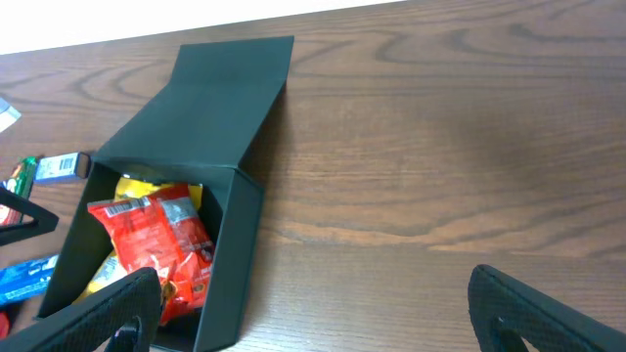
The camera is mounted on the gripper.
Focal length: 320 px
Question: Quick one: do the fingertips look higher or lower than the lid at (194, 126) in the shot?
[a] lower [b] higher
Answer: a

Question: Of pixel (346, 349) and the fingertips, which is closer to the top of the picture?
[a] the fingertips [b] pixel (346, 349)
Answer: a

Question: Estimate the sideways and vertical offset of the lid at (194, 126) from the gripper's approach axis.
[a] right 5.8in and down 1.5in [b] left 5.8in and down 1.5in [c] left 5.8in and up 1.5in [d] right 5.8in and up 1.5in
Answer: b

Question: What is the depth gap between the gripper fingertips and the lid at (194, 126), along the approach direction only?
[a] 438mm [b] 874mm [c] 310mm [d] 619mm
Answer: c

